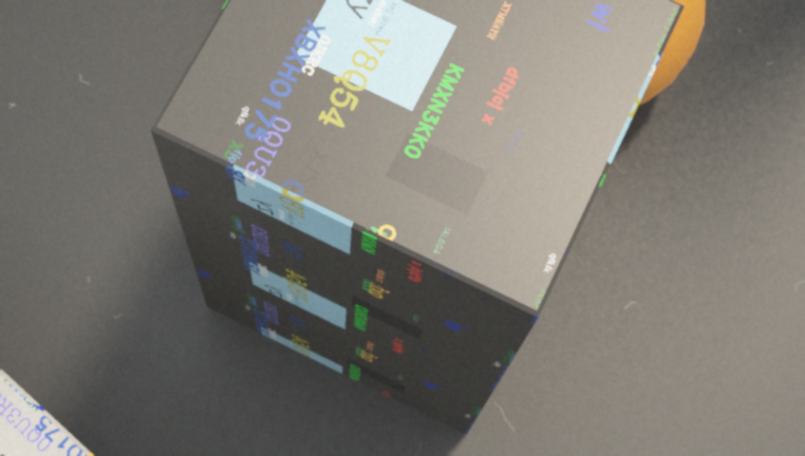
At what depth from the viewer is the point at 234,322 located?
37.1 cm

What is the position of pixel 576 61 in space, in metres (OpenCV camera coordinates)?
(0.032, -0.031, 0.257)

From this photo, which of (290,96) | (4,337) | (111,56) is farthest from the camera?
(111,56)

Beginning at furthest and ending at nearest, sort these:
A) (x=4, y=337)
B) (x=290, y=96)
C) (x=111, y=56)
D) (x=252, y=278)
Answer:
(x=111, y=56)
(x=4, y=337)
(x=252, y=278)
(x=290, y=96)

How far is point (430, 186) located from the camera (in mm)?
249

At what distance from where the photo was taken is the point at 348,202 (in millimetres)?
247

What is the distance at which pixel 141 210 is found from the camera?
37.9cm

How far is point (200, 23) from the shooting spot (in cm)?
39.7

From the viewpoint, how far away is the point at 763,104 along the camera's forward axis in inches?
15.69

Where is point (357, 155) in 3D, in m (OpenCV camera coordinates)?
(-0.008, -0.013, 0.250)

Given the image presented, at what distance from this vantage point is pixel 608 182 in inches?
15.31

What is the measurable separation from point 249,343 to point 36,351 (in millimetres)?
55

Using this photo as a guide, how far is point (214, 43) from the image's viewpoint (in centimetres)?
25.5

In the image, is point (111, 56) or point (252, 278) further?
point (111, 56)

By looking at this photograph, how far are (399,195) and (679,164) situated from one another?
164 mm

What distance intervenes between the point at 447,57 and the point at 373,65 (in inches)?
0.54

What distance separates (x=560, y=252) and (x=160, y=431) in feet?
0.506

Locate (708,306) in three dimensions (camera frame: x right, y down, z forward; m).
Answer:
(0.083, 0.021, 0.380)

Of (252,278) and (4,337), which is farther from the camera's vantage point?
(4,337)

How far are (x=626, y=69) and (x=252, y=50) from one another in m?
0.068

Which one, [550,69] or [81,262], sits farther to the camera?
[81,262]

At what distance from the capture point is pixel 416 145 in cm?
25.1
